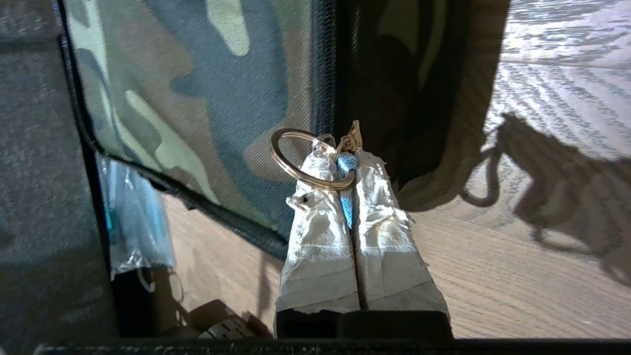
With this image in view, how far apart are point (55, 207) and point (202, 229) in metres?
0.311

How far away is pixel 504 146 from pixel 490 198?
4.3cm

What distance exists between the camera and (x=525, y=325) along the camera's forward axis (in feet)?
0.861

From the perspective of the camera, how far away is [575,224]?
225 mm

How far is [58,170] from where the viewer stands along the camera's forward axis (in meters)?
0.615

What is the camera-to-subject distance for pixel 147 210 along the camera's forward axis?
68.9 cm

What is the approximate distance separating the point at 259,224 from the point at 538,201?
8.13 inches

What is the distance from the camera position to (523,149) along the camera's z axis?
23.6 cm

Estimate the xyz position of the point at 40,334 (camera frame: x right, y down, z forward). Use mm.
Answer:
(-600, 334, 687)

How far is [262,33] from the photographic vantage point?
14.9 cm

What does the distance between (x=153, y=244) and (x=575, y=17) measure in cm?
77.7

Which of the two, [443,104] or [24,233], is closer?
[443,104]

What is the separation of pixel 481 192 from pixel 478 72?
0.095 m

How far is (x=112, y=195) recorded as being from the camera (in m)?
0.677

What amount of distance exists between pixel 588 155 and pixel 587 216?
0.043 m

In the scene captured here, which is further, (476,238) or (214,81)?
(476,238)

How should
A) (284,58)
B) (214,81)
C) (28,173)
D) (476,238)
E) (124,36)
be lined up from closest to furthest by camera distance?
1. (284,58)
2. (214,81)
3. (124,36)
4. (476,238)
5. (28,173)

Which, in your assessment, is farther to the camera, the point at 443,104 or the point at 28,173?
the point at 28,173

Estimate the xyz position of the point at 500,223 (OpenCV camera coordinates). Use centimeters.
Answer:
(14.9, 3.5, 25.7)

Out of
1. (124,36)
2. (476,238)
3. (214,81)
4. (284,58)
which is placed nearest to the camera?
(284,58)

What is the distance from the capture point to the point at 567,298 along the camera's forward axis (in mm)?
238

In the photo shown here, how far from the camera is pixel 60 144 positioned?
0.608 m

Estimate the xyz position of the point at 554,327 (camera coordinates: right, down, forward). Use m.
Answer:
(0.188, 0.116, 0.248)
